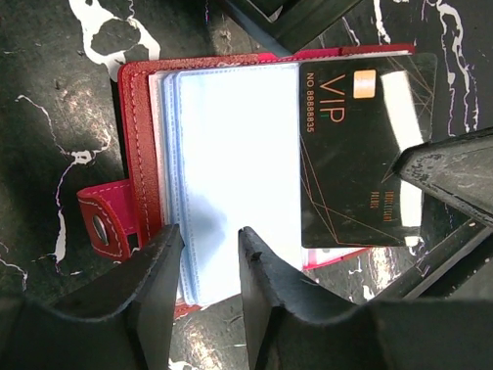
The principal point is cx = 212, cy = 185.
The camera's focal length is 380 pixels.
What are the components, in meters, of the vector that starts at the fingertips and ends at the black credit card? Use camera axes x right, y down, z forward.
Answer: (0.066, -0.051, 0.009)
